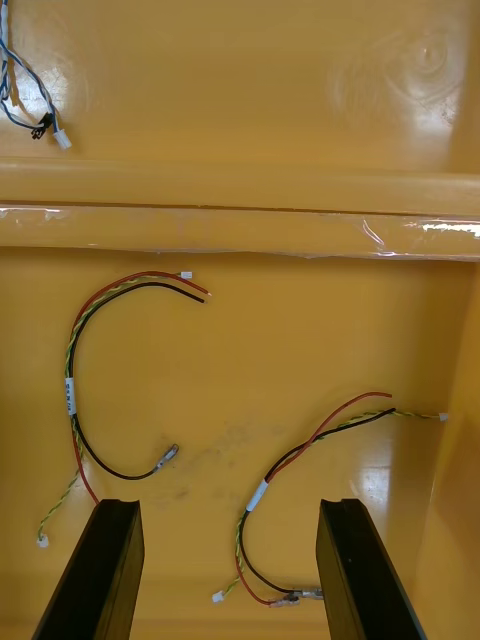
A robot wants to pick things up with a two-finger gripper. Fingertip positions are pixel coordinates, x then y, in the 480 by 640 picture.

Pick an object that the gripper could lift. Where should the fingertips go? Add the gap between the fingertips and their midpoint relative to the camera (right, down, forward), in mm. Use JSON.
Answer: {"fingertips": [[4, 117], [107, 149]], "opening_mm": 51, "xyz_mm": [-86, -92, 193]}

